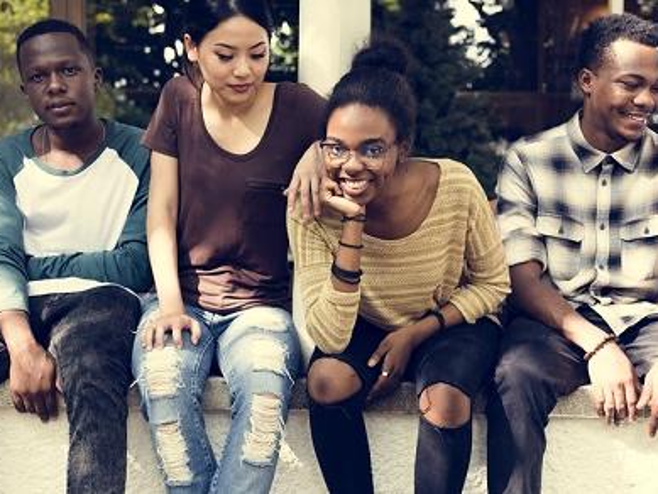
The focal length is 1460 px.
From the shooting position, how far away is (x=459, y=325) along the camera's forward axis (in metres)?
3.65

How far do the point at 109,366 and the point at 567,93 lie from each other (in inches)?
214

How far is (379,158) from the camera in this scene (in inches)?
136

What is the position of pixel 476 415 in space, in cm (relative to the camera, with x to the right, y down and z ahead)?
(37, 42, 366)

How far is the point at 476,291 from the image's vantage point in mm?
3673

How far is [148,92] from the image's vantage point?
8.22m

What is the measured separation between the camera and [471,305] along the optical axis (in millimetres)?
3642

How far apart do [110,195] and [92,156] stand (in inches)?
4.9

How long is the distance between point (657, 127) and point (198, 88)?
480 cm

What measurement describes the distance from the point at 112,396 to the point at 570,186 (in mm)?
1313

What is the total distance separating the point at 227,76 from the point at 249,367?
2.50 feet

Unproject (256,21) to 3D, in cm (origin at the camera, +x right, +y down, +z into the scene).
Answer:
(-19, -58, 375)

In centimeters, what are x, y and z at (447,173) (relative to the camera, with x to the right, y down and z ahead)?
(30, -18, 364)

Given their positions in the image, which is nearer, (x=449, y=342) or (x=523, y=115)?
(x=449, y=342)

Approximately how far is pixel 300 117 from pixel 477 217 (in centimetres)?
55

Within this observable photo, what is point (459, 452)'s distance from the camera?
3455 mm

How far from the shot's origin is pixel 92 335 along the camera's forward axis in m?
3.61

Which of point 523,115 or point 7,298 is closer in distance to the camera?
point 7,298

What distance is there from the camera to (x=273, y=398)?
3463 mm

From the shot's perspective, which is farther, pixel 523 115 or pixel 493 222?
pixel 523 115

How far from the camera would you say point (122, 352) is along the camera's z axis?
3619mm
